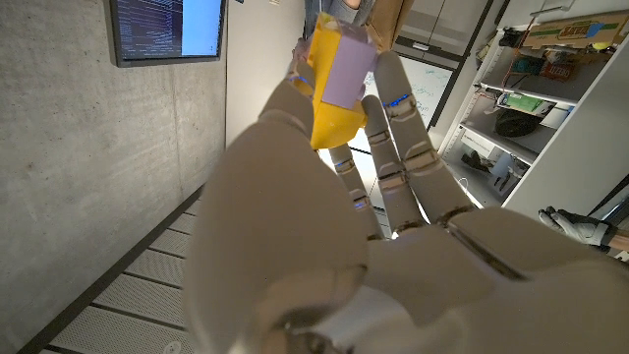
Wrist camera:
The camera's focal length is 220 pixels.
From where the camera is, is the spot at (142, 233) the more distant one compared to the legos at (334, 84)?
yes
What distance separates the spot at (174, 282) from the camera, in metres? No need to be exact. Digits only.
1.37
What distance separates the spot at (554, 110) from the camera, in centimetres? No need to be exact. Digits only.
114
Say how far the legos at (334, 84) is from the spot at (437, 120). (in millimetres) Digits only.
2053
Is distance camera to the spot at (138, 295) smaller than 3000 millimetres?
yes
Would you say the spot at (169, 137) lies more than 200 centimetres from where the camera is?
no
